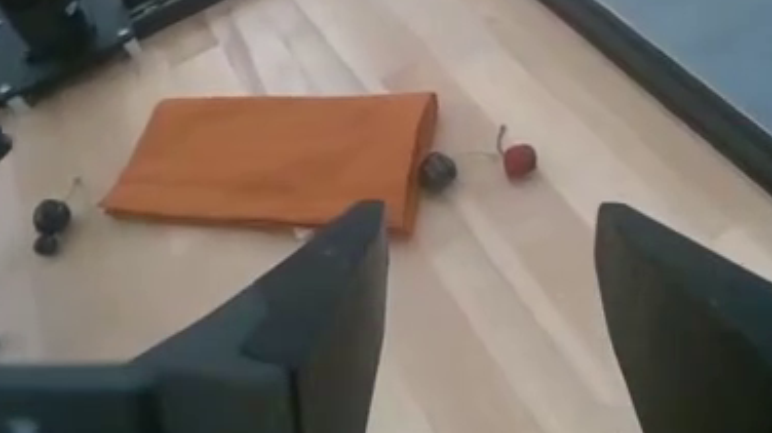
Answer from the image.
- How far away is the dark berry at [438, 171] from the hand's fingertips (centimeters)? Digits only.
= 32.3
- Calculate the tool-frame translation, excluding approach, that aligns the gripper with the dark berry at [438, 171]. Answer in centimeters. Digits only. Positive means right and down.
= (-0.5, 11.6)
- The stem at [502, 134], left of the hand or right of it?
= right
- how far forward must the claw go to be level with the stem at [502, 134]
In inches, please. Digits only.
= 13.3
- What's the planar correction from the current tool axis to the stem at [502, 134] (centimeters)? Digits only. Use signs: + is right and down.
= (4.0, 10.3)
